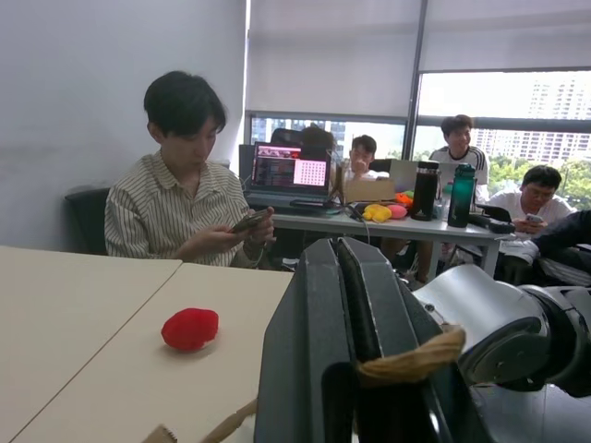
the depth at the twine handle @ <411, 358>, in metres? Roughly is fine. 0.06 m
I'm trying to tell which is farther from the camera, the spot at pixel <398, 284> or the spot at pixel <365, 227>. The spot at pixel <365, 227>
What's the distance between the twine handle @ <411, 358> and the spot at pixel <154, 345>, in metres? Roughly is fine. 0.48 m
